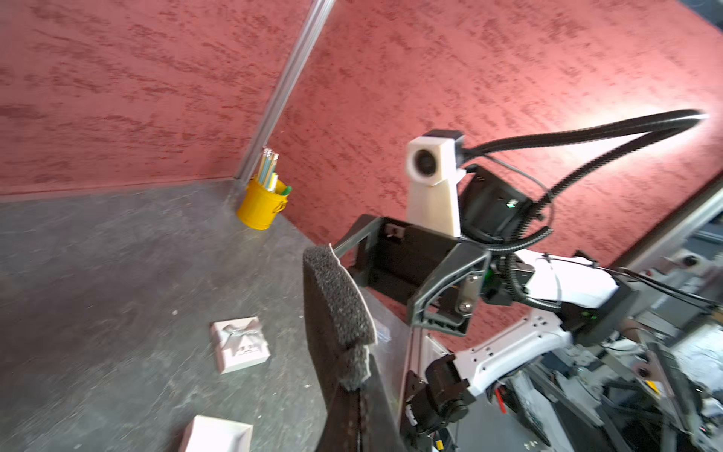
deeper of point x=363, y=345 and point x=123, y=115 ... point x=123, y=115
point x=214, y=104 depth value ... 24 inches
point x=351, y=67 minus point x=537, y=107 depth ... 4 inches
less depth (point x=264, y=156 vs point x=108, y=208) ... point x=108, y=208
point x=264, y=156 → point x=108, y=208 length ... 13 inches
